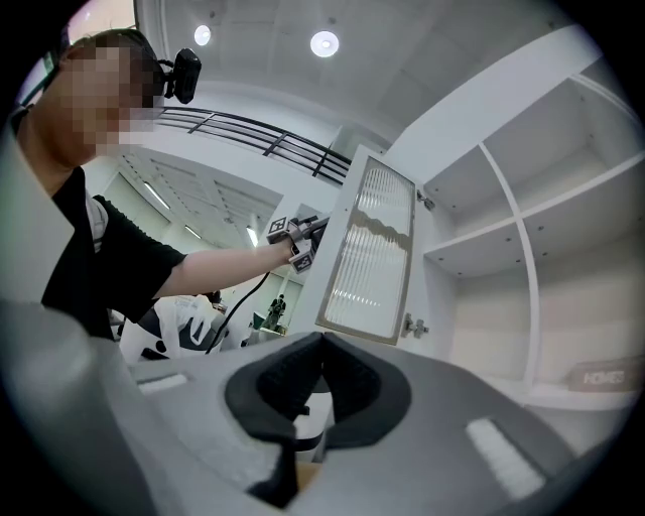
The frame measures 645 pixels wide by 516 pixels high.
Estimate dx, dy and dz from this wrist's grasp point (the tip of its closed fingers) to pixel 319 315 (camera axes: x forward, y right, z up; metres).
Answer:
(0.183, 0.000, -0.065)

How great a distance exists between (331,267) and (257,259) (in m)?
0.18

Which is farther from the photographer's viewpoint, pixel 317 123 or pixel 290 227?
pixel 317 123

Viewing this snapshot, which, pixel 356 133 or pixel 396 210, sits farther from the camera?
pixel 356 133

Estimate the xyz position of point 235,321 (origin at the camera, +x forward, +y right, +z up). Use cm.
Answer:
(113.3, -75.0, -55.9)

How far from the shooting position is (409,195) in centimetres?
47.8

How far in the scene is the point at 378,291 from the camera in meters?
0.34

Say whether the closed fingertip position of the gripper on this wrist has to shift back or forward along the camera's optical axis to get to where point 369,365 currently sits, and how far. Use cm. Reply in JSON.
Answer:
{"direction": "back", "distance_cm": 4.4}

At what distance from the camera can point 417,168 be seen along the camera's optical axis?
3.337ft

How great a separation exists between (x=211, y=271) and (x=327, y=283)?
269 millimetres

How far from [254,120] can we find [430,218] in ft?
10.67

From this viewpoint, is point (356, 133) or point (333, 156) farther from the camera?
point (356, 133)

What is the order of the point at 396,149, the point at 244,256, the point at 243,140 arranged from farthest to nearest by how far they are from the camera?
the point at 243,140, the point at 396,149, the point at 244,256

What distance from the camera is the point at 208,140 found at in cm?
157.8

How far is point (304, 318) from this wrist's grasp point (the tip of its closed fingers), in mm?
188

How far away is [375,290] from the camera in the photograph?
1.112ft

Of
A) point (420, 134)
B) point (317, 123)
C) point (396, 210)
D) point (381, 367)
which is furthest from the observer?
point (317, 123)

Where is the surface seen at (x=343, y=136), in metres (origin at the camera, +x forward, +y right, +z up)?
(3.071, 0.470, 2.861)

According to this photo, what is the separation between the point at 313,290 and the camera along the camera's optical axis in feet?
0.98

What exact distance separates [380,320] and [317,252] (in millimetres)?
212

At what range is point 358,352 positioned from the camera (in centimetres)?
7.6

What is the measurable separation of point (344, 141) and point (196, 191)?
3657 mm

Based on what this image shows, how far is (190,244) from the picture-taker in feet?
16.20

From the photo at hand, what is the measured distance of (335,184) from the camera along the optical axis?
229.8 centimetres

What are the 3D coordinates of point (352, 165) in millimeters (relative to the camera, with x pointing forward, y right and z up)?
(432, 90, 284)

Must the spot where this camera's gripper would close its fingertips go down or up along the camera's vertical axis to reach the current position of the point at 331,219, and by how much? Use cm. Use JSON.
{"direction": "up", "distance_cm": 14.1}

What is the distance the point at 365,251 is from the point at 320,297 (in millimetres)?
154
